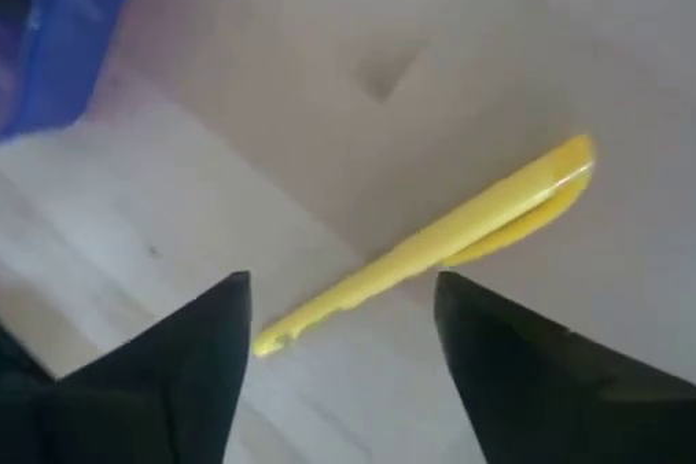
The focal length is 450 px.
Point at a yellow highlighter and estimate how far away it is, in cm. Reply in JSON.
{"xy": [536, 194], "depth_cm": 12.1}
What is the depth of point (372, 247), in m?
0.155
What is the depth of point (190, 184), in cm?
17.9
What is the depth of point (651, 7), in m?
0.108
